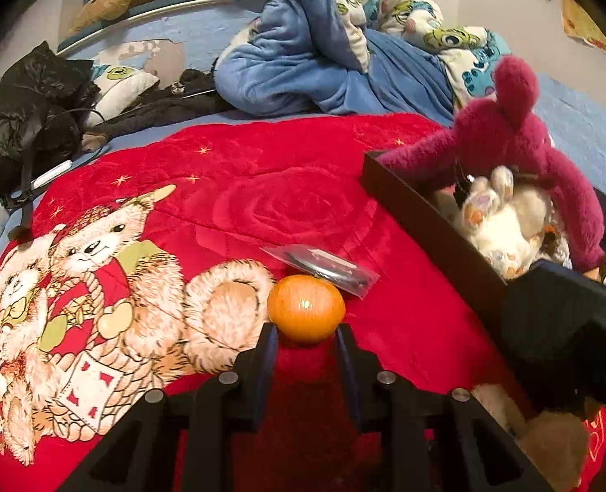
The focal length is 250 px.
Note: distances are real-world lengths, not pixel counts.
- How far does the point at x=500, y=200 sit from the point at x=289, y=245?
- 16.0cm
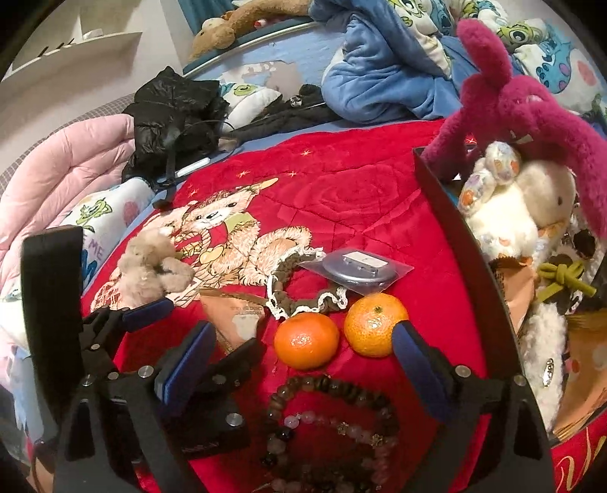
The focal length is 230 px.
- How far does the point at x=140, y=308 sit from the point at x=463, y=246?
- 25.9cm
